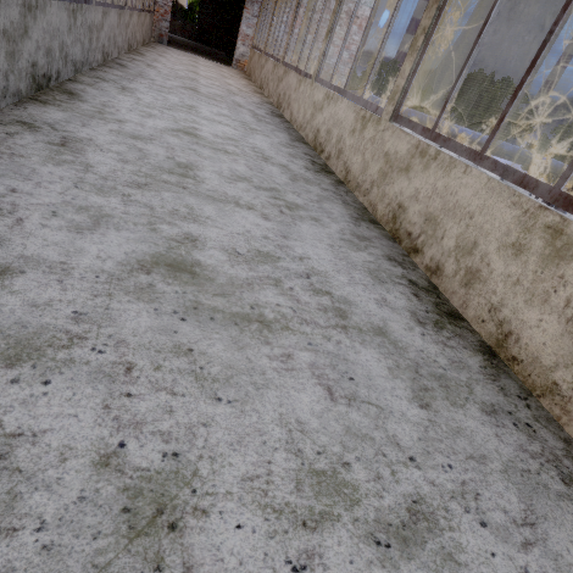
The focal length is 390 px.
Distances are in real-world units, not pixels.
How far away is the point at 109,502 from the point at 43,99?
4.24 meters

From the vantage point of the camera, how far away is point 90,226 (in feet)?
6.93

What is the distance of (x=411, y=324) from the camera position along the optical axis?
232cm

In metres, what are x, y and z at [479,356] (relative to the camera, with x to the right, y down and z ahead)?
(1.10, 0.41, 2.26)

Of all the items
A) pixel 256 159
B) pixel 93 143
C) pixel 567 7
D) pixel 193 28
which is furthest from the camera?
pixel 193 28

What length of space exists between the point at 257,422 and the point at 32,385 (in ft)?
2.42

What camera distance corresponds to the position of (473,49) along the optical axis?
312 cm

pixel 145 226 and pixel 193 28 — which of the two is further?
pixel 193 28

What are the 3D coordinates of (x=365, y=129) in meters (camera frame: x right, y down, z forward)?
(0.88, -1.77, 4.57)

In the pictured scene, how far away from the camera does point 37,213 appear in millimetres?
2042

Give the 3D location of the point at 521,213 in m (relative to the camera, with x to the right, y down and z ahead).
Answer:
(1.38, -0.42, 2.39)

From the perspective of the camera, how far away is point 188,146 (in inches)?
160

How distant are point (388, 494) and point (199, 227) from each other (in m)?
1.88

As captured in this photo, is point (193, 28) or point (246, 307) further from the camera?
point (193, 28)

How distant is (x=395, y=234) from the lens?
3599 mm

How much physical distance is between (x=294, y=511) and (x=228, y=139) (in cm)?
457

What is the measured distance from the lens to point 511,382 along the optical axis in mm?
2132

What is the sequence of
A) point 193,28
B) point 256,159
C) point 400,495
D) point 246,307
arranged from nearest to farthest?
point 400,495 < point 246,307 < point 256,159 < point 193,28

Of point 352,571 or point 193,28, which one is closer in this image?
point 352,571

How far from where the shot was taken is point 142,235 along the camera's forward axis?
2200 mm

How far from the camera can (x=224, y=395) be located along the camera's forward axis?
140 centimetres

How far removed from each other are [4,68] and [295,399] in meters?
3.67

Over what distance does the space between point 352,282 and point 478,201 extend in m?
1.04
